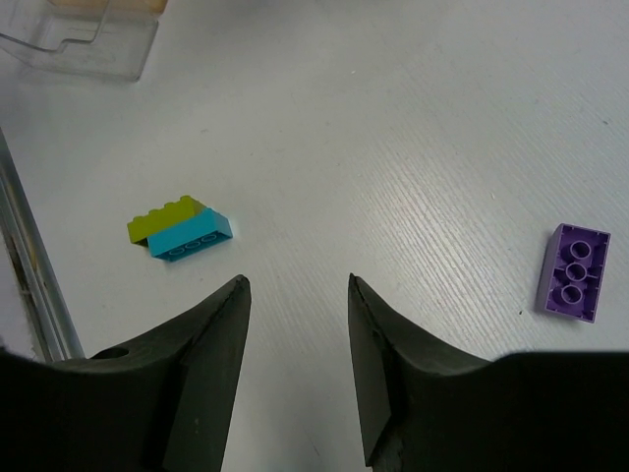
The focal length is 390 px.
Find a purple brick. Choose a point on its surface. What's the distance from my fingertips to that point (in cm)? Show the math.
Where the fingertips would meet: pixel (298, 284), depth ≈ 14.9 cm
Purple brick: pixel (571, 280), depth ≈ 26.4 cm
Forward = object depth − fingertip depth = 26.4 − 14.9 = 11.5 cm
Right of the fingertips ≈ 18.4 cm
Down from the fingertips ≈ 1.0 cm
Distance = √(forward² + right² + down²) = √(11.5² + 18.4² + 1.0²) = 21.7 cm
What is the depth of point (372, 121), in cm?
33.9
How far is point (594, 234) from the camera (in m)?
0.267
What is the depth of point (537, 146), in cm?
30.6
